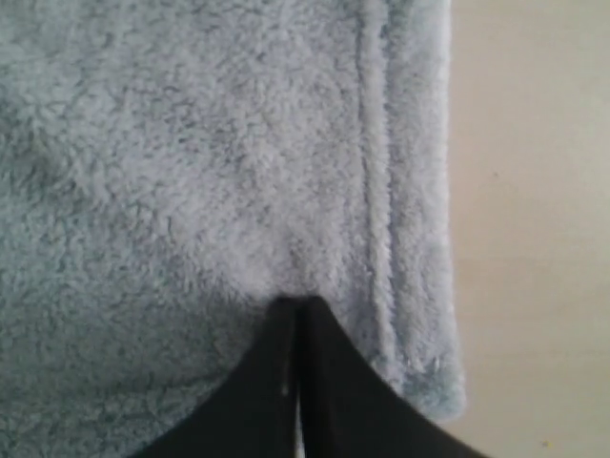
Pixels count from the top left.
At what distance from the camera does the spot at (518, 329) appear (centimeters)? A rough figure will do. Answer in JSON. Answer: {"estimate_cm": 14}
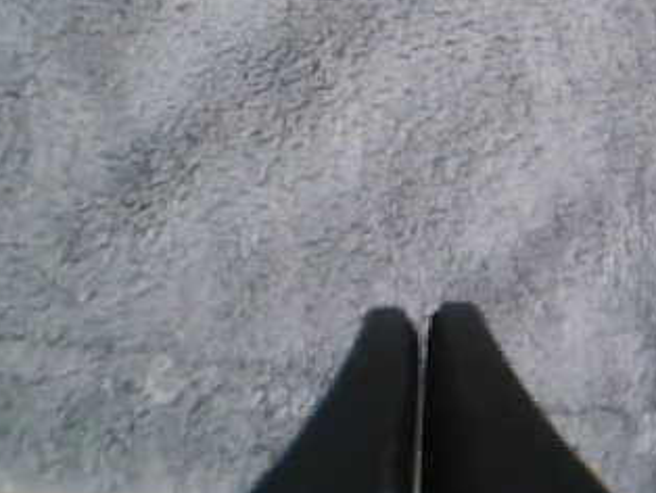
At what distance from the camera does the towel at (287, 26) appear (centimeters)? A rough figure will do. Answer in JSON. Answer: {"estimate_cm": 18}
